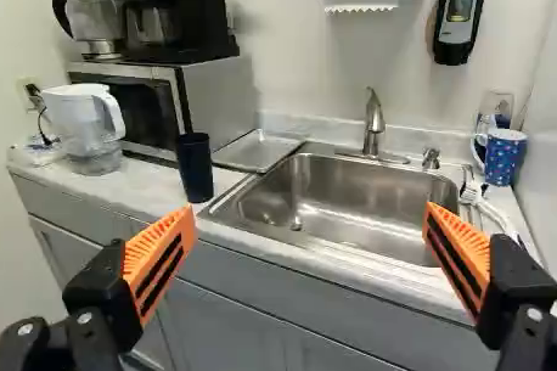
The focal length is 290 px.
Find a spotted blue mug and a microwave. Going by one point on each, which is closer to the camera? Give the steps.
Spotted blue mug: pixel (505, 152), depth ≈ 74.1 cm
Microwave: pixel (167, 102), depth ≈ 82.8 cm
Depths: 74.1 < 82.8
Closer: spotted blue mug
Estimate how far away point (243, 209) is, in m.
0.78
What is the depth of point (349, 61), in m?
0.97
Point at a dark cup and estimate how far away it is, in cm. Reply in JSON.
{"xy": [193, 155], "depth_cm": 71.0}
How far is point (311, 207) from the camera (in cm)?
99.7
